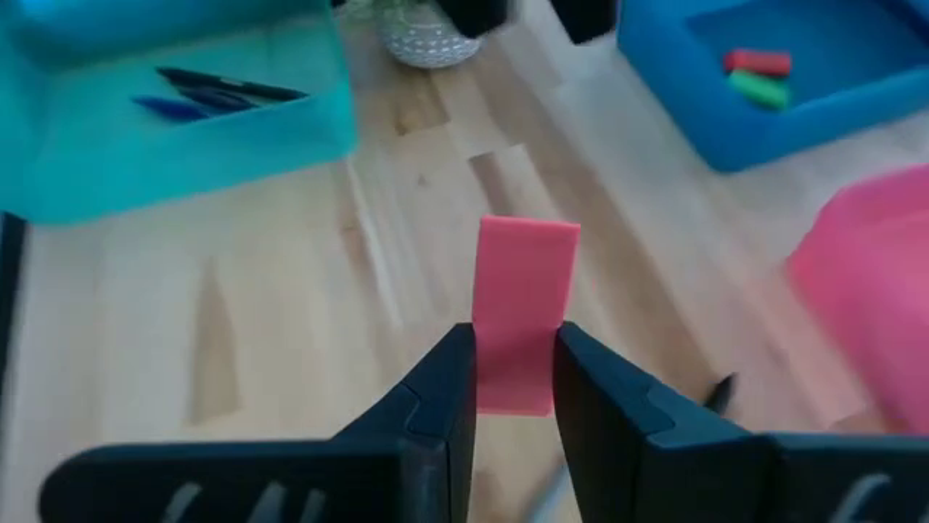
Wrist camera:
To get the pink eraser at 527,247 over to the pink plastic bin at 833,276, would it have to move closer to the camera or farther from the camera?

Farther.

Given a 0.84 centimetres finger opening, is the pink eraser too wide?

Yes.

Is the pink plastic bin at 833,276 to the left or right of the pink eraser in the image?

Right.

